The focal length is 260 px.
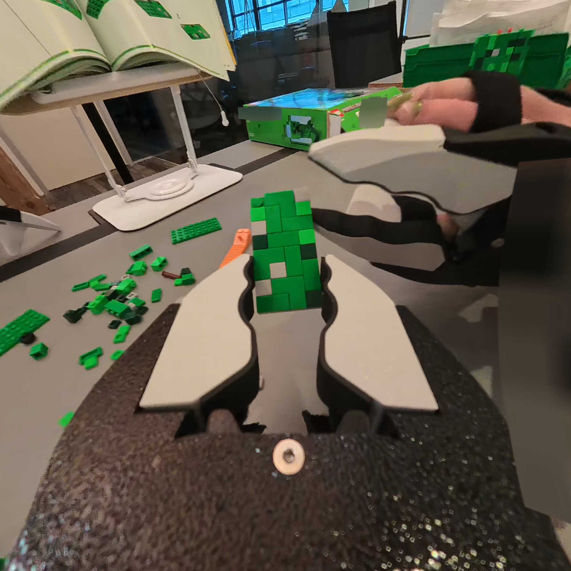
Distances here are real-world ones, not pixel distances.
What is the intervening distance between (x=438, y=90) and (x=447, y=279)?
0.344ft

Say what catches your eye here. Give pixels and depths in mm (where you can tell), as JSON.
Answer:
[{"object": "lego box", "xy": [311, 117], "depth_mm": 472}, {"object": "orange brick separator", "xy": [236, 247]}, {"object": "grey table", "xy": [43, 385], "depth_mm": 201}, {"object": "open instruction book", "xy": [103, 16], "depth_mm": 282}]

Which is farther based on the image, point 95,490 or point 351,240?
point 351,240

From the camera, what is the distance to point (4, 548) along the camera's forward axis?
0.444ft

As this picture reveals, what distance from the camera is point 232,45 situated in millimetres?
3810

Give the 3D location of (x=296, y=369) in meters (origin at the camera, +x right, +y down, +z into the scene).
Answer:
(0.009, 0.058, 0.185)

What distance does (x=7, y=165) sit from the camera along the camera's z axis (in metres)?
1.688

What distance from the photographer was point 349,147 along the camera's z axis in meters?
0.112

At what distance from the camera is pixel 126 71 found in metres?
0.316

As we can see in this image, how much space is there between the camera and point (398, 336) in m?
0.081

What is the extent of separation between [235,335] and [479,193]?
12.1 centimetres

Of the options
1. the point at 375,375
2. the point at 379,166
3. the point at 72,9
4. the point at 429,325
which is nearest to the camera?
the point at 375,375

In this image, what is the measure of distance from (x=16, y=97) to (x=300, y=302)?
1.241ft

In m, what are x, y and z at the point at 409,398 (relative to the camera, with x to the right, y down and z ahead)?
(0.031, 0.027, 0.065)

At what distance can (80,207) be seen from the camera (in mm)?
456

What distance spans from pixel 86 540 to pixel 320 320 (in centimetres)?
18.2

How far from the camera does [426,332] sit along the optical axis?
0.272ft

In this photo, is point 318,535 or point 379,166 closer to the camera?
point 318,535
